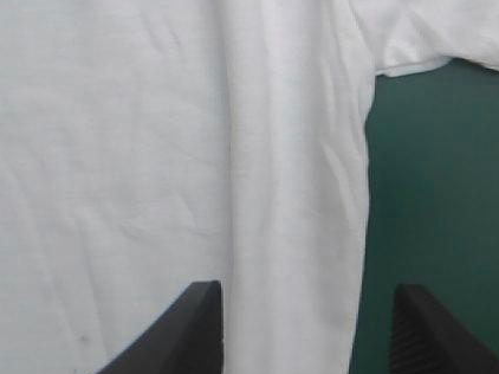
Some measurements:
Depth estimate for the T-shirt cloth at 148,85, please. Answer in a sentence. The depth of the T-shirt cloth at 148,85 is 0.238 metres.
The gripper needs to line up with the T-shirt cloth at 148,85; what side-to-side move does that take? Answer in a sentence. Compared with the fingertips, the T-shirt cloth at 148,85 sits off to the side by 0.064 metres left.
Figure out if the end effector must move up or down in its own image frame to point at the T-shirt cloth at 148,85. Answer in a sentence. To be aimed dead at the T-shirt cloth at 148,85, I should move in my camera view up.
